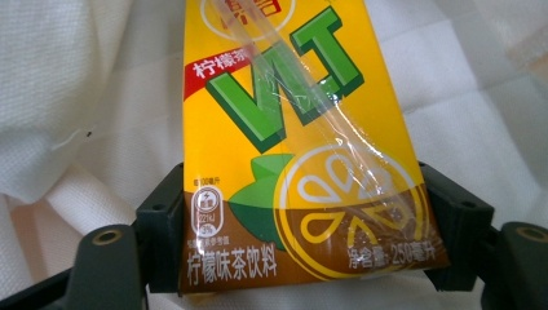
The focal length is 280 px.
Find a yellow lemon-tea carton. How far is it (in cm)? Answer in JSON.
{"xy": [291, 116], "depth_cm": 7.1}
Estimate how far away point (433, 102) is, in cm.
13.5
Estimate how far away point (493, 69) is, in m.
0.139
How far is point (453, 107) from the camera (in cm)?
13.5
